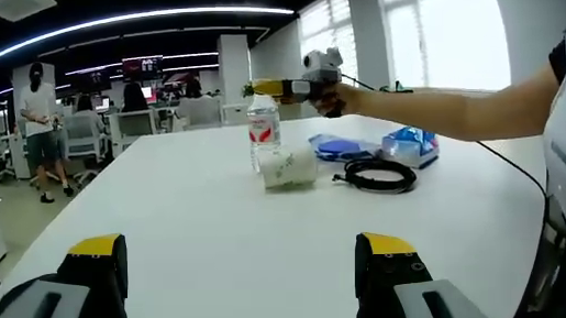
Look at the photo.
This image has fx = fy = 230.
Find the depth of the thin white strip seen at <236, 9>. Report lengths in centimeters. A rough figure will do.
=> Around 450cm.
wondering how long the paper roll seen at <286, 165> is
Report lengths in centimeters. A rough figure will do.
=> Around 9cm.
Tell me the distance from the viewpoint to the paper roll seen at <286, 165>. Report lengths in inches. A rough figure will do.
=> Around 13in.
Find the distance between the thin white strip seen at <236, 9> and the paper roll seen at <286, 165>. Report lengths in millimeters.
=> Around 4880mm.
